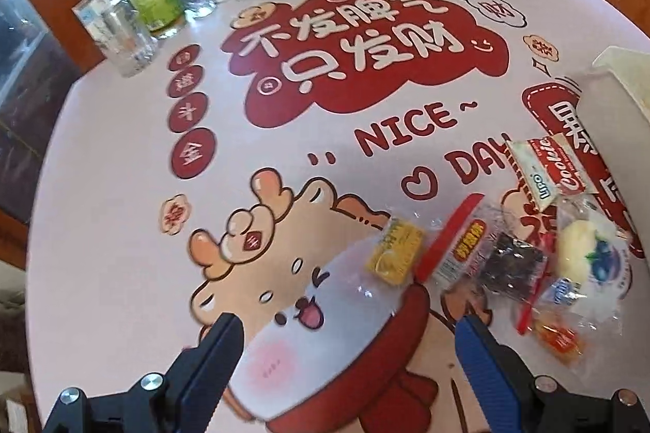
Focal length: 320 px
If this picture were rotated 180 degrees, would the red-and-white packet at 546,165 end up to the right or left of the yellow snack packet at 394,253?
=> left
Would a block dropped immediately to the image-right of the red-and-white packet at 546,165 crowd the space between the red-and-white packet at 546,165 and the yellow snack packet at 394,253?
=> no
